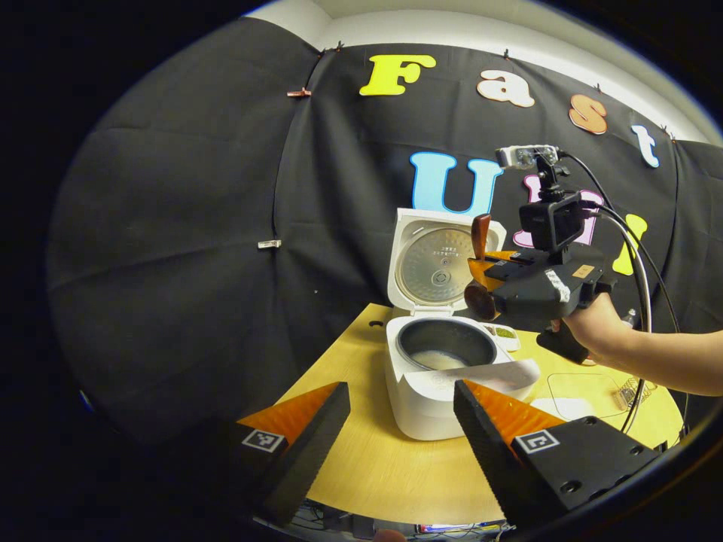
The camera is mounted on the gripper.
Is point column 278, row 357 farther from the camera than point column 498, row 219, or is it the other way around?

point column 278, row 357

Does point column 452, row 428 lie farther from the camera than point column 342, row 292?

no

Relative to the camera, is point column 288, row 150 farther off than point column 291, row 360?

no

